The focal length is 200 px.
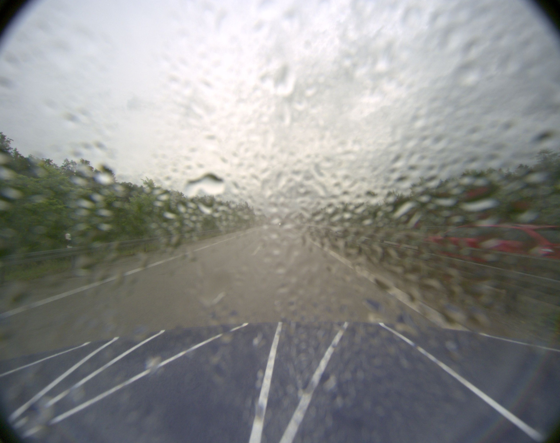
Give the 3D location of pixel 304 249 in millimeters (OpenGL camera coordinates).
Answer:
(1304, -1438, -10851)

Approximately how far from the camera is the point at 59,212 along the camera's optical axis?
1005cm

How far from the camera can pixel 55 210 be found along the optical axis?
30.9ft

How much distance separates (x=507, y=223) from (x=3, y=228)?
31579 mm

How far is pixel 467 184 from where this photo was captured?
65.0 feet

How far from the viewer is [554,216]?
1425cm

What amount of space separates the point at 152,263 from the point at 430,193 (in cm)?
3071

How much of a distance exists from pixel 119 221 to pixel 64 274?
7879 millimetres

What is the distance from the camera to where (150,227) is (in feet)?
54.2

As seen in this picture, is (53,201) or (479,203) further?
(479,203)

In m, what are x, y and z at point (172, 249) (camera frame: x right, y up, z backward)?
(-7.44, -1.78, -13.51)

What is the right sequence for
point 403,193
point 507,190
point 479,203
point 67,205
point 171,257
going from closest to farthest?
point 171,257
point 67,205
point 507,190
point 479,203
point 403,193

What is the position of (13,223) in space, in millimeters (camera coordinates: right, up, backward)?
(-11447, 22, -8416)

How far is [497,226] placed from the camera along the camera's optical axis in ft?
55.8

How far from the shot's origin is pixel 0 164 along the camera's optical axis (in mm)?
31367

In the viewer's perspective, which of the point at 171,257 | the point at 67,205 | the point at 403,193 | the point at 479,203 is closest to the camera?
the point at 171,257

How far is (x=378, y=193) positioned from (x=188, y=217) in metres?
36.1

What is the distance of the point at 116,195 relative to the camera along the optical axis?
13.2 meters

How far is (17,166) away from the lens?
107ft

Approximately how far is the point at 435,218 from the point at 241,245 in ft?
79.0

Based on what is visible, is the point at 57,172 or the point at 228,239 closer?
the point at 57,172

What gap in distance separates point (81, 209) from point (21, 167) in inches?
1951

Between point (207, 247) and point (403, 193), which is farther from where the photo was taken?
point (403, 193)
